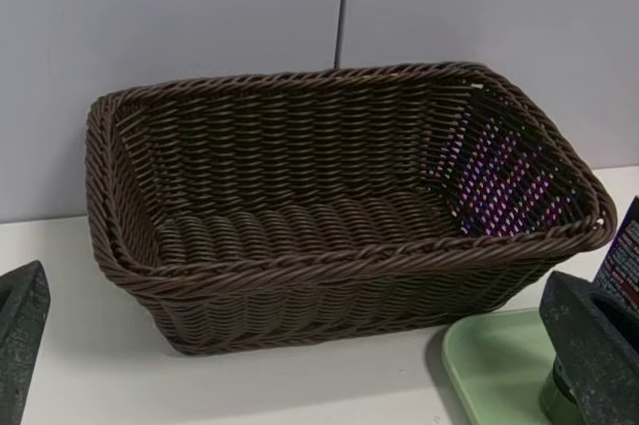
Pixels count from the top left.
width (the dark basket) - 0.190m
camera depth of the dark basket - 0.524m
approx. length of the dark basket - 0.296m
